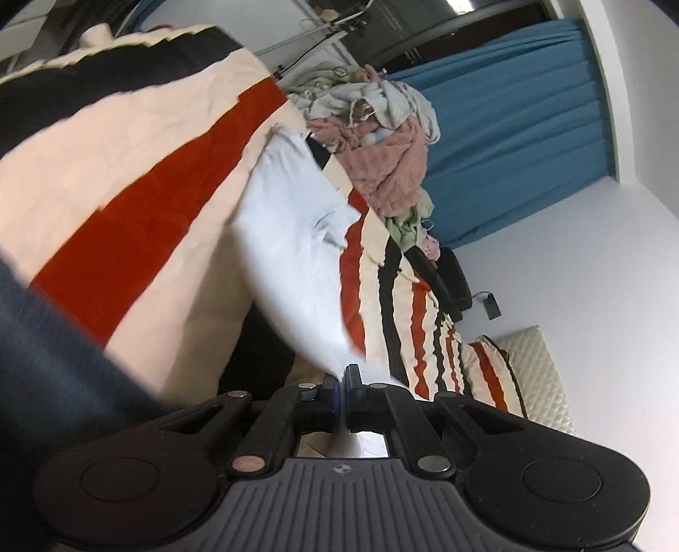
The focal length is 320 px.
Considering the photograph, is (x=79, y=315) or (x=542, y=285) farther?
(x=542, y=285)

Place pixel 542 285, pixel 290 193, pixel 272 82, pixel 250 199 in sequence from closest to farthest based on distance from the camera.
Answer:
pixel 250 199, pixel 290 193, pixel 272 82, pixel 542 285

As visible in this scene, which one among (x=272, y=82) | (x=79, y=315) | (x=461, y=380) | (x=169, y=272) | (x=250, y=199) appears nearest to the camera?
(x=79, y=315)

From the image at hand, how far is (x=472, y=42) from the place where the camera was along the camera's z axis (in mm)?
1405

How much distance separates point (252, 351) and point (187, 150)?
0.890 ft

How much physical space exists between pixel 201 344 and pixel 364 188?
1.259 meters

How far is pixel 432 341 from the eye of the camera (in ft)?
3.498

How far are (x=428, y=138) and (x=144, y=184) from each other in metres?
1.541

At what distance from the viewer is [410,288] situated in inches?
40.72

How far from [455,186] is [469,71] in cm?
83.5

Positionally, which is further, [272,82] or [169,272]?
[272,82]

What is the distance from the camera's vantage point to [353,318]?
0.606 meters

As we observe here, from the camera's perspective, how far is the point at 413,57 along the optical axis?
1526mm

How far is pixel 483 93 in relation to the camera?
1514 millimetres

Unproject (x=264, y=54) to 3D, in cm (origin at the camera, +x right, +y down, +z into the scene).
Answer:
(-41.4, -126.5, 126.5)

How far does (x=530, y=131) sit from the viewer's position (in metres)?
1.661

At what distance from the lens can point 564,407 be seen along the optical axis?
127.5 centimetres

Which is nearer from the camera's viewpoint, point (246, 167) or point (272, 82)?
point (246, 167)

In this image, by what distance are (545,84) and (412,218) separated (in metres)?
1.364

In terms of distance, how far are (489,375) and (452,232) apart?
130.8cm

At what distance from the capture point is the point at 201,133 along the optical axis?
1.256ft

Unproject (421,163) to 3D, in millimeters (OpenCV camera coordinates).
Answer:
(401, -676, 1477)

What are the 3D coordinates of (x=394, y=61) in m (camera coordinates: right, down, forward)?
(0.320, -1.457, 1.548)
